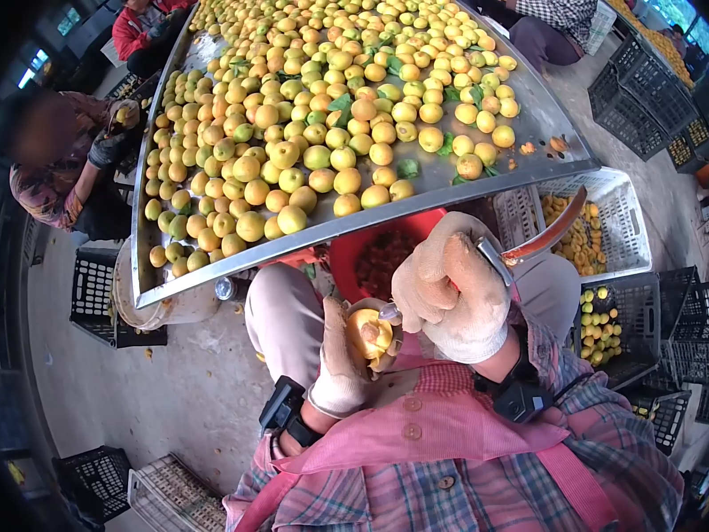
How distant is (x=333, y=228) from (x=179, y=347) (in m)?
0.907

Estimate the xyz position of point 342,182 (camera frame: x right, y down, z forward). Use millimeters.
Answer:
(-21, -139, 441)

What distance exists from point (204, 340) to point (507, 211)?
3.731 feet

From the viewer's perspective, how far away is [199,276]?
0.427m

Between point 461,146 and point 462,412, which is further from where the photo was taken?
point 461,146

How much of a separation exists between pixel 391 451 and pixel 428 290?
0.133m

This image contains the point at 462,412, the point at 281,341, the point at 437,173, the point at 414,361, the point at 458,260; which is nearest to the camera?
the point at 458,260

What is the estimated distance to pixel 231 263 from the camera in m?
0.419

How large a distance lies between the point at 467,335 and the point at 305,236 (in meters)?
0.302

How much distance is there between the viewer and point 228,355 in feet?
2.781

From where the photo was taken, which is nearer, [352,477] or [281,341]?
[352,477]

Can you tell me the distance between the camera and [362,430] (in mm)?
207

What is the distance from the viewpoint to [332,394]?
25.2 cm

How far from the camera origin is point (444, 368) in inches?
12.55

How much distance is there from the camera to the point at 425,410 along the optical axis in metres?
0.207

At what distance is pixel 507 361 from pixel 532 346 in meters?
0.026

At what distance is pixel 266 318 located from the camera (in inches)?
16.40

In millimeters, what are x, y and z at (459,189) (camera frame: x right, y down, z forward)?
(169, -124, 407)

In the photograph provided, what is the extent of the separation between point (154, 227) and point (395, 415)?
62.5cm

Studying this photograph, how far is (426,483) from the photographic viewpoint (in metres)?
0.162

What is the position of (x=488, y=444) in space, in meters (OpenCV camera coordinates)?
(0.107, 0.146, 0.167)

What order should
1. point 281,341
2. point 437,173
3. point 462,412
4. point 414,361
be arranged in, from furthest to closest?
1. point 437,173
2. point 281,341
3. point 414,361
4. point 462,412

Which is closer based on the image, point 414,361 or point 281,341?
point 414,361
